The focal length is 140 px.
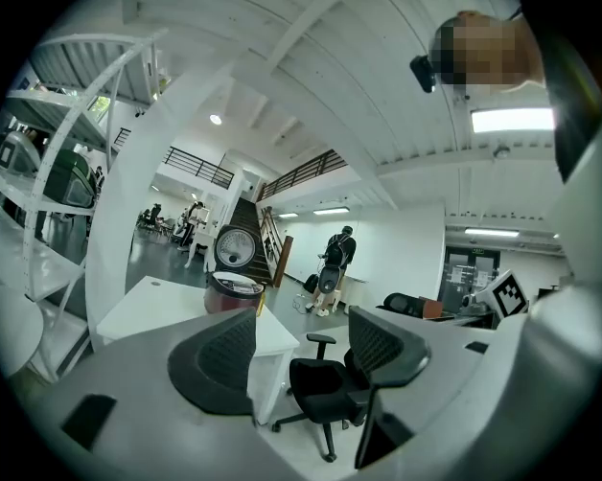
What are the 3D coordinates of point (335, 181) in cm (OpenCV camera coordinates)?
(69.7, -121.4, 279.7)

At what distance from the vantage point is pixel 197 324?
53 millimetres

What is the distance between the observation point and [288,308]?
237.4 centimetres

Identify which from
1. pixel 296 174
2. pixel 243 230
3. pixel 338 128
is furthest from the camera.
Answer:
pixel 296 174

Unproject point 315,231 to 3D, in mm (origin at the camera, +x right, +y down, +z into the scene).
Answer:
(470, -290, 4531)

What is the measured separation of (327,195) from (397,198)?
1590 mm

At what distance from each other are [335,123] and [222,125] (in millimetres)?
5802

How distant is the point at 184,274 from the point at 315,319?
243.1cm

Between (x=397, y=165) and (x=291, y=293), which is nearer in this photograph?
(x=397, y=165)

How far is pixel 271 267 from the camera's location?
378.0 centimetres

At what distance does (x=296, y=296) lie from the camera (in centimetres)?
310.5

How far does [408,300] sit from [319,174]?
10.301 ft

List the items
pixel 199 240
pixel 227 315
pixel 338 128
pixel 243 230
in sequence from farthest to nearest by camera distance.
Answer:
1. pixel 199 240
2. pixel 338 128
3. pixel 243 230
4. pixel 227 315

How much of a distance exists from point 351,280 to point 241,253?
2.697 meters

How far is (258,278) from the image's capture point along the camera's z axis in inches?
131.27

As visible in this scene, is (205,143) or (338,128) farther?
(205,143)

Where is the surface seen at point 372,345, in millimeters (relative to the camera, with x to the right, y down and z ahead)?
(37, 55, 61)

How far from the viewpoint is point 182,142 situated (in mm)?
4122

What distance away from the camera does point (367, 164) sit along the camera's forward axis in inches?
73.93

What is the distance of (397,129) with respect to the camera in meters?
1.285

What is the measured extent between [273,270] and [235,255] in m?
2.932

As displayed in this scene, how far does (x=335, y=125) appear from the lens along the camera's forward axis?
58.15 inches

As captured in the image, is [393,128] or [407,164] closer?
[393,128]
